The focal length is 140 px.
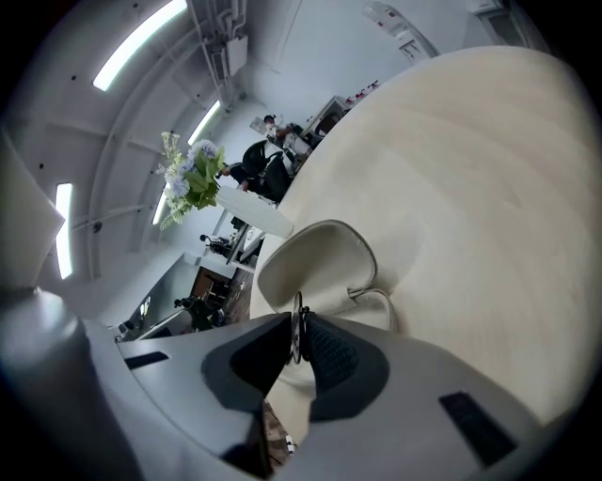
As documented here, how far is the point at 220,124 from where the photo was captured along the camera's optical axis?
9.964 feet

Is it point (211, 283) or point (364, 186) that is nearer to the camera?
point (364, 186)

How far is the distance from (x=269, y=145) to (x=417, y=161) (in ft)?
15.467

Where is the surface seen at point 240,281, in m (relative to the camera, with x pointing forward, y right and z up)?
(3.776, -1.716, -1.094)

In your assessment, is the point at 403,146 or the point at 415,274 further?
the point at 403,146

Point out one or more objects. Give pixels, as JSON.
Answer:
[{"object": "glasses", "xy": [297, 332]}, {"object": "open case", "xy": [315, 263]}]

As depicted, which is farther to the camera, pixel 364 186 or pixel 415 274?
pixel 364 186

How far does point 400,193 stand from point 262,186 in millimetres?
2010

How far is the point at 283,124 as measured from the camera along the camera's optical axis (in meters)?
3.649

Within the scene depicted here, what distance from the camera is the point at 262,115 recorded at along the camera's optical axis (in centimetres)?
333.0

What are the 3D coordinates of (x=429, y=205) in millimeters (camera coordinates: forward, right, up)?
(108, 125, 37)

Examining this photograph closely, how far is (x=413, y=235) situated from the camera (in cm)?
11.4

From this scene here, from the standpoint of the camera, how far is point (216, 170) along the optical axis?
11.38 inches

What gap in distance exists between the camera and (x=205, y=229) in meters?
3.959

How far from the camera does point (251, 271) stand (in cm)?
208.7

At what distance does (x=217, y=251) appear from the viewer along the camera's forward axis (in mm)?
3693

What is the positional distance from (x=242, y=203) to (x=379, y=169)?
0.944 ft

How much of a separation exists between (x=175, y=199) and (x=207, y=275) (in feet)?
16.537
